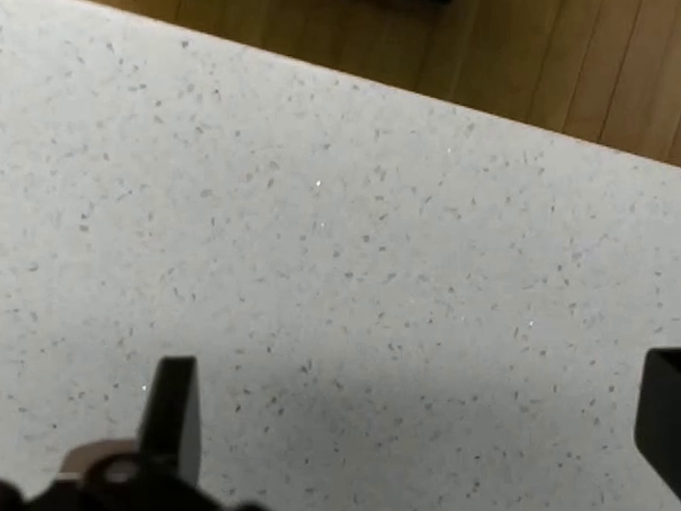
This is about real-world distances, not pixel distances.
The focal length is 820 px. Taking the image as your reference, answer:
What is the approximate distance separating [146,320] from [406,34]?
38.29 inches

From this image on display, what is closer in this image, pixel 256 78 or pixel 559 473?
pixel 256 78

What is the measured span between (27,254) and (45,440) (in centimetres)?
7.1

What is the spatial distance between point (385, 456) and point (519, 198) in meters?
0.115

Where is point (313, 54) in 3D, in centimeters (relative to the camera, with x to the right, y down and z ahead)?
(-4.0, -28.3, 117.4)

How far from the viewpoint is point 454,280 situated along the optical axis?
328mm

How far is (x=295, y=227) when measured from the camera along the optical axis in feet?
1.021

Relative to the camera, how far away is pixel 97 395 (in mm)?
302

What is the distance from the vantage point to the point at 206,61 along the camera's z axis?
0.973 feet

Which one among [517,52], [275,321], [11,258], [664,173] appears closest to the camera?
[11,258]

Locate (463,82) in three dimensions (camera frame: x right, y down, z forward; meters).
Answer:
(0.175, -0.250, 1.228)

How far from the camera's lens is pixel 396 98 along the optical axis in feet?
1.030

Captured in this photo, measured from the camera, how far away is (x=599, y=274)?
13.44 inches

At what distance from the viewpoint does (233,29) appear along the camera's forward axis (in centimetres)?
114.6

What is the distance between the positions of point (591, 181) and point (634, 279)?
4.5 cm

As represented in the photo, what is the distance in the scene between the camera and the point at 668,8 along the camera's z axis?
4.206ft

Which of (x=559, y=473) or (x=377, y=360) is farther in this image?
(x=559, y=473)

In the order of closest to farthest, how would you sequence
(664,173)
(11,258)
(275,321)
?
(11,258), (275,321), (664,173)

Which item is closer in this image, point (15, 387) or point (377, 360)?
point (15, 387)

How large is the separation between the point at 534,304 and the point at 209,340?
0.130 m

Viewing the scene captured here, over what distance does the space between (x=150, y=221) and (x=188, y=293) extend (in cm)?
3.1

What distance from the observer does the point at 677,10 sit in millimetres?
1285

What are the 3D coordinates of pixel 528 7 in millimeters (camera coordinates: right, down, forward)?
(268, -357, 1234)
